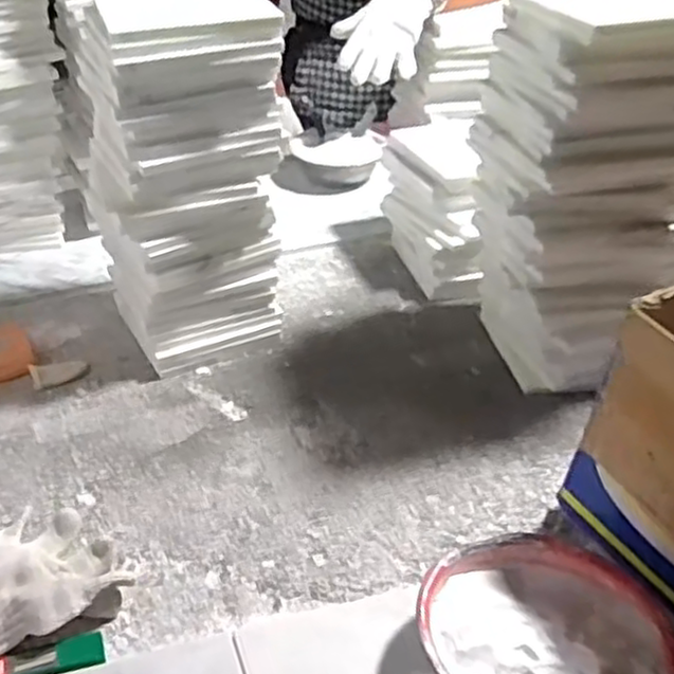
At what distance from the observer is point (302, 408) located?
2.630ft

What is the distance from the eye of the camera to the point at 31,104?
3.028 feet

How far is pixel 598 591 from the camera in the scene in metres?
0.57

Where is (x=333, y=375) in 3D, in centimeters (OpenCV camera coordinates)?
(-1.0, 4.7, 85.2)

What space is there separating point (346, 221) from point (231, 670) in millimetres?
722

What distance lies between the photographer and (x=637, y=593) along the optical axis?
0.57 metres

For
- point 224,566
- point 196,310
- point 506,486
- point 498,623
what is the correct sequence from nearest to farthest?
point 498,623
point 224,566
point 506,486
point 196,310

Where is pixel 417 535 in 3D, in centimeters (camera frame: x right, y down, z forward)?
(6.6, 17.7, 66.2)

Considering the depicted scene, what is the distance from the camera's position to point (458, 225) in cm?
94.7

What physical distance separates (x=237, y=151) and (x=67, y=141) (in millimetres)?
433

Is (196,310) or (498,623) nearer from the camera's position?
(498,623)

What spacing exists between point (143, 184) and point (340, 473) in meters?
0.33

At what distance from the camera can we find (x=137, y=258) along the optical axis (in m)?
0.76

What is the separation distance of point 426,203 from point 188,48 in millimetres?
387

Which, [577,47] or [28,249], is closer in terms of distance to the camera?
[577,47]

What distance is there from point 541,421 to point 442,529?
0.19 meters

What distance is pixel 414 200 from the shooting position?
991 mm

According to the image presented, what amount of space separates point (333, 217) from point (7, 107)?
1.524 ft

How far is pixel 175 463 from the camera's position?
716 mm

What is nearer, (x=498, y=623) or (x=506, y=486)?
(x=498, y=623)

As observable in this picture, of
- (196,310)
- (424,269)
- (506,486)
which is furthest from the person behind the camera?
(424,269)

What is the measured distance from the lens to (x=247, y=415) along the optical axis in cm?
78.4

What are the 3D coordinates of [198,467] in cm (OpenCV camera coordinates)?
(-13.8, 12.9, 71.3)
